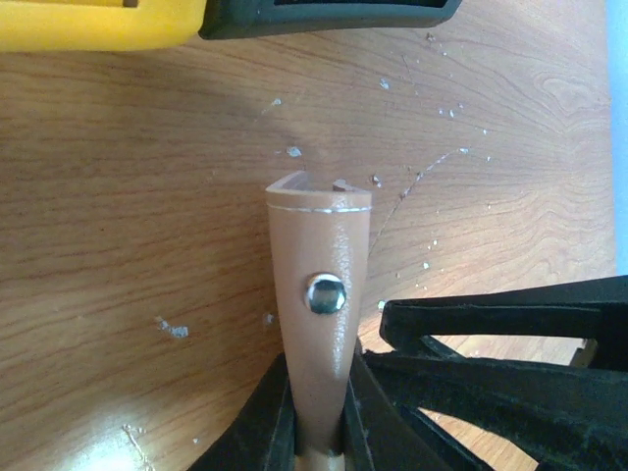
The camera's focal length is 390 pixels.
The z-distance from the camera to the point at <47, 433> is 8.8cm.
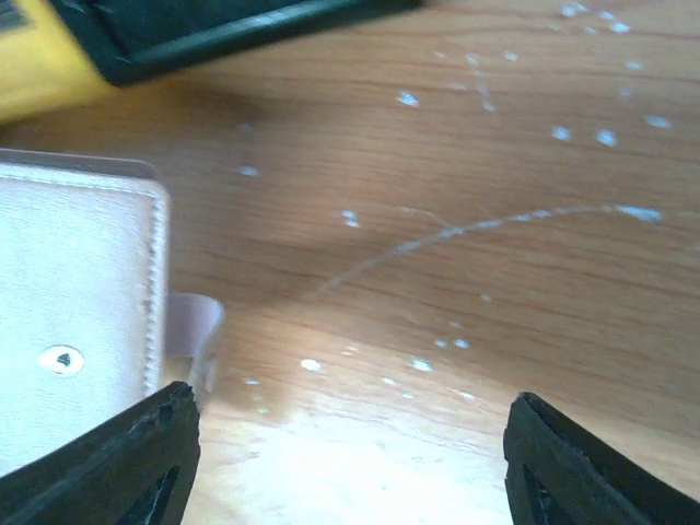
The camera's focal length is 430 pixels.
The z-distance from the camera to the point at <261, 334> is 16.6cm.
